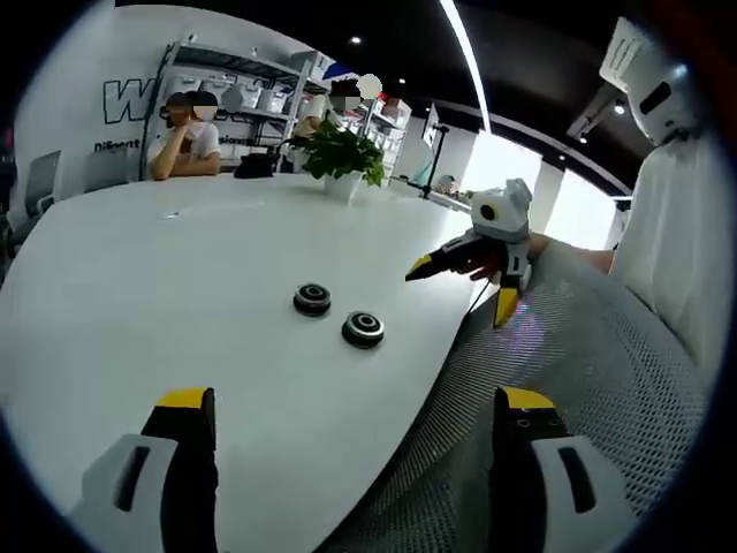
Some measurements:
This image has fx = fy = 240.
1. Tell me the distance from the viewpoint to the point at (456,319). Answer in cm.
approximately 35.2 centimetres
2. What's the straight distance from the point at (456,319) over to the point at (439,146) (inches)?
approximately 88.2 inches
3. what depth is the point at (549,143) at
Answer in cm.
approximately 329.9 centimetres
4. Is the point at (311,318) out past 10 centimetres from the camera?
yes
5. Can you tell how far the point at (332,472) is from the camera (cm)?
approximately 12.9 centimetres
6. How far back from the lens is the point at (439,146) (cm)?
approximately 203.0 centimetres
